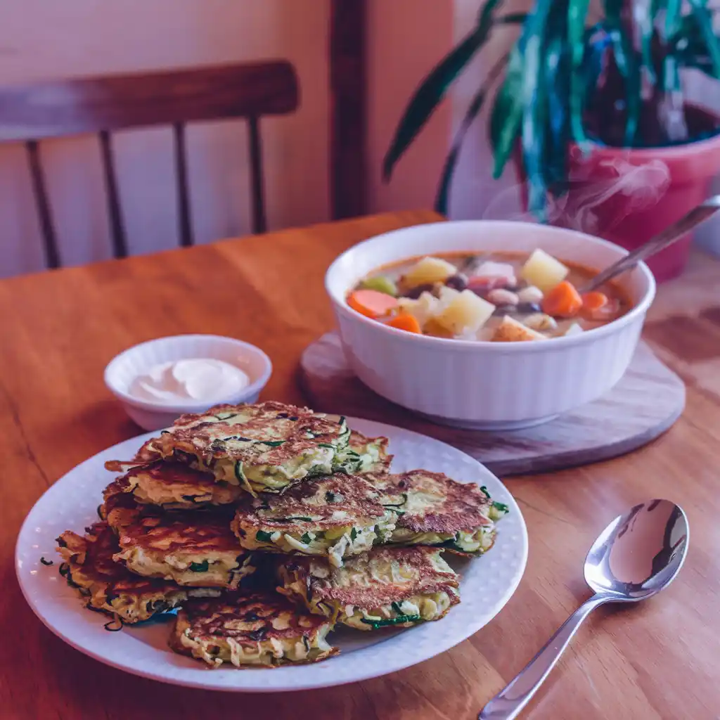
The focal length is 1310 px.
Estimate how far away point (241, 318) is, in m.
0.922
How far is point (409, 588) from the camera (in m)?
0.591
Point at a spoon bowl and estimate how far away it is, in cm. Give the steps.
Pixel: (638, 551)
Endpoints: (595, 592), (683, 511)
Size in pixels = sqrt((683 - 595)^2 + (592 - 511)^2) = 120 px
True size ≈ 6.0 cm
Depth = focal length * true size / size in pixels = 1310 * 6.0 / 120 = 65.5 cm
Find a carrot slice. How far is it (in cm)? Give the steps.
Pixel: (371, 303)
Endpoints: (348, 299), (396, 306)
Size in pixels = sqrt((396 - 348)^2 + (306 - 299)^2) = 49 px
True size ≈ 3.0 cm
Depth = focal length * true size / size in pixels = 1310 * 3.0 / 49 = 80.2 cm
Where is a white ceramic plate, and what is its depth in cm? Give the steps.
Pixel: (354, 644)
Endpoints: (22, 590), (519, 576)
Size in pixels = sqrt((519 - 22)^2 + (590 - 576)^2) = 497 px
True size ≈ 22.7 cm
Depth = focal length * true size / size in pixels = 1310 * 22.7 / 497 = 59.8 cm
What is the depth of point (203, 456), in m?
0.601
